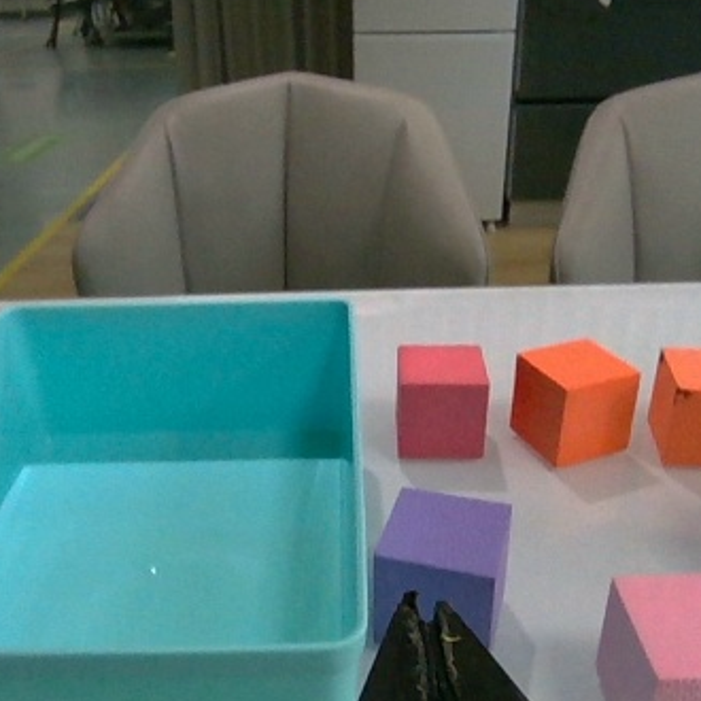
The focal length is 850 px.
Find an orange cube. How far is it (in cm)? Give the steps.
Position in the image: (572, 413)
Opposite edges: (568, 463), (581, 340)
Size in pixels = √((581 - 568)² + (463 - 340)²) = 124 px
Actual size ≈ 8.6 cm
Distance from the camera = focal length × actual size / size in pixels = 850 × 8.6 / 124 = 59.0 cm
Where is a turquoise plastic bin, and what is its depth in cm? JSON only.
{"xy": [86, 587], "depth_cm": 47.5}
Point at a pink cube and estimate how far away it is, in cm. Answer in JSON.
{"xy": [699, 678], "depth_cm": 32.9}
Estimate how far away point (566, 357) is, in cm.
56.9
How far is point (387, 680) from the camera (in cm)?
8.3
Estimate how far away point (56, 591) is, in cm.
47.2
